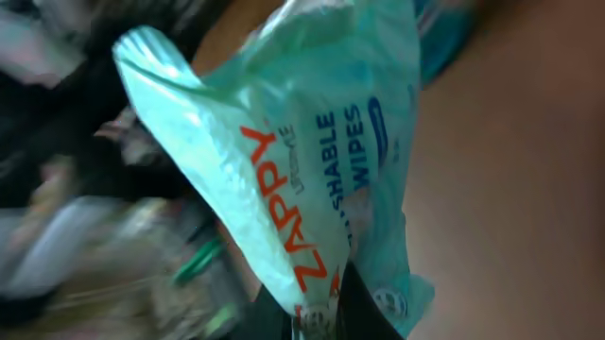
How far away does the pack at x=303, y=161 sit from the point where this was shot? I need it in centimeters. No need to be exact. ~6 centimeters.
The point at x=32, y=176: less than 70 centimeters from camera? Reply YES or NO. YES.
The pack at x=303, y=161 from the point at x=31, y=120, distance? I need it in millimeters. ~353 millimeters.
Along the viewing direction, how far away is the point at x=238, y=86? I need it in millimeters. ~62 millimeters.
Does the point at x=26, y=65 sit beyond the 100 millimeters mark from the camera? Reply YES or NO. YES.
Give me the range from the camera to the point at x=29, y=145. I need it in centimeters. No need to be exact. ~30 centimeters.
